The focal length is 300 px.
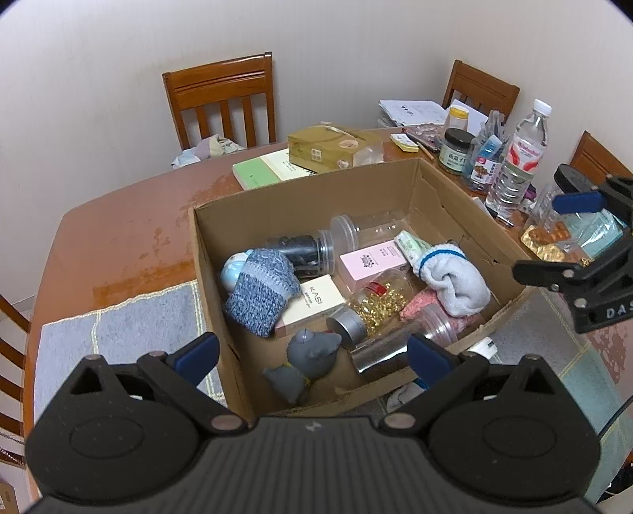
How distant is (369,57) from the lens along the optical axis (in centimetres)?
98.2

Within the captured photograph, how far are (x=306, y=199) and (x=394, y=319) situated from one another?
161 mm

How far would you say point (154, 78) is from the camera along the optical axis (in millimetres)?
757

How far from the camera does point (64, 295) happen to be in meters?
0.327

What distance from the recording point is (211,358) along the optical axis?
0.127m

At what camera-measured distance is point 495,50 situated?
2.692 feet

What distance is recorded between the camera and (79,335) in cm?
28.4

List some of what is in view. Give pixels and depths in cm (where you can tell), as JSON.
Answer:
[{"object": "green book", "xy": [260, 168], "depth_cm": 48.0}, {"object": "grey-blue mat", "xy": [118, 328], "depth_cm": 29.5}, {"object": "water bottle", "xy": [518, 154]}, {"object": "olive package", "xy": [328, 146], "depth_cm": 41.3}, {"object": "open cardboard box", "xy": [400, 170], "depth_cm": 34.5}, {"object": "blue knitted sock", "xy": [260, 292], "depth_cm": 26.3}]

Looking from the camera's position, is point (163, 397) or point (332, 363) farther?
point (332, 363)

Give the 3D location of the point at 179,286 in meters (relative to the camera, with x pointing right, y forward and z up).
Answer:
(-0.167, 0.340, -0.026)

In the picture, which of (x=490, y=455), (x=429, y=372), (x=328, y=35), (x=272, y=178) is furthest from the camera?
(x=328, y=35)

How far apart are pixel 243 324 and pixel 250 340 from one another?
4.0 cm

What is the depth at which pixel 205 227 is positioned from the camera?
29.7cm

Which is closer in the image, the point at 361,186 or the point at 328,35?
the point at 361,186

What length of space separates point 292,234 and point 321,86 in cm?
95.7

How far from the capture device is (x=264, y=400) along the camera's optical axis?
24.7cm

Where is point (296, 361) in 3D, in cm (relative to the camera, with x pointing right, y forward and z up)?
(-1.4, 23.9, -8.1)

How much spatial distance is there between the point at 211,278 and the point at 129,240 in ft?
0.764
